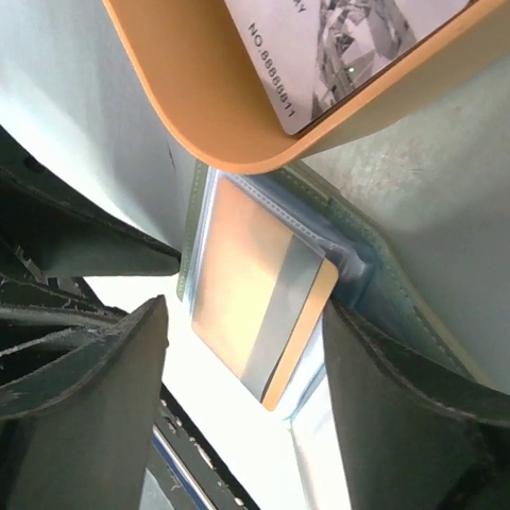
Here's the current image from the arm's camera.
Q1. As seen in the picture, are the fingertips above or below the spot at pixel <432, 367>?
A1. The fingertips appear above the spot at pixel <432, 367> in the picture.

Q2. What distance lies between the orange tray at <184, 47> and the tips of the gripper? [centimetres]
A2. 7.9 centimetres in a straight line.

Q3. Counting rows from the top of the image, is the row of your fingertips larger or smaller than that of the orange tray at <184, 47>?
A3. The row number is larger for the fingertips.

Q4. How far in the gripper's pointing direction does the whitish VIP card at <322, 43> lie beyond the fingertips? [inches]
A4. Looks like 0.6 inches.

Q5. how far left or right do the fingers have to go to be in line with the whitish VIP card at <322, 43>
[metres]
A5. For the whitish VIP card at <322, 43>: 0.017 metres to the right.

